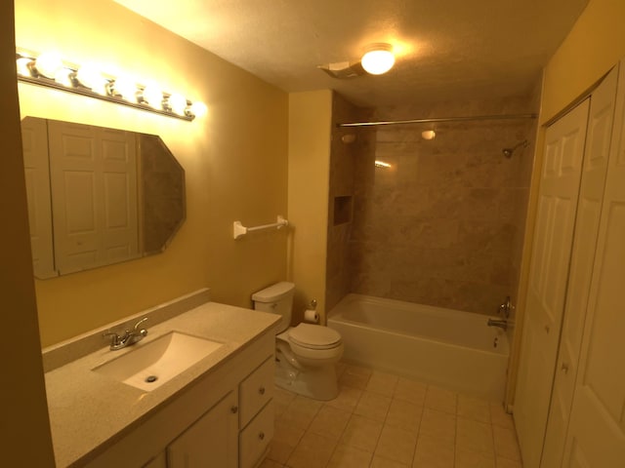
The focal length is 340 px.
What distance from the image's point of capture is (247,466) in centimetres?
167

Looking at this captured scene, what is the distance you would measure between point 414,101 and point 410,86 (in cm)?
52

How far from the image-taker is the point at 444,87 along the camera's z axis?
103 inches

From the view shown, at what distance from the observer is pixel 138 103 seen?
1565 mm

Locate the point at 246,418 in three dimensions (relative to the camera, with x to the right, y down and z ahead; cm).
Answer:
(-32, 89, 163)

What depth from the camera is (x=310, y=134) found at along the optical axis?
9.39ft

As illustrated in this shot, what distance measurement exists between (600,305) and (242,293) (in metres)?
2.00

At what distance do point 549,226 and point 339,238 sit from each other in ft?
5.89

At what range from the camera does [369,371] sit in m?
2.87

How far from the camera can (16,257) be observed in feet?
1.64

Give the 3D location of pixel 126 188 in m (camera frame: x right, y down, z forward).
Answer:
(-0.87, -0.21, 1.58)

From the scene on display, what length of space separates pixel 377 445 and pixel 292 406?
65 centimetres

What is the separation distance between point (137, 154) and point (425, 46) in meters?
1.63

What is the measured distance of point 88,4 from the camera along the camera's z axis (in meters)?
1.38

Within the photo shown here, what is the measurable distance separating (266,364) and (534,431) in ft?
4.64

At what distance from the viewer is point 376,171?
3426 millimetres

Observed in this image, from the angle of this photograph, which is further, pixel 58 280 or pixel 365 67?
pixel 365 67

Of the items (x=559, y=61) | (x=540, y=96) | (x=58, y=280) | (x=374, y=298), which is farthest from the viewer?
(x=374, y=298)

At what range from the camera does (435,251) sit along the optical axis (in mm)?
3297

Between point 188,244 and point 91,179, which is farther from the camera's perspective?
point 188,244

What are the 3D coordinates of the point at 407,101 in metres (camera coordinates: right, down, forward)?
(0.87, -1.21, 3.08)

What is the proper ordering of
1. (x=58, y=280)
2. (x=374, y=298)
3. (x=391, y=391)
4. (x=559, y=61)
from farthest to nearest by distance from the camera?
1. (x=374, y=298)
2. (x=391, y=391)
3. (x=559, y=61)
4. (x=58, y=280)

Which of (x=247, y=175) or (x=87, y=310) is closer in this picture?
(x=87, y=310)
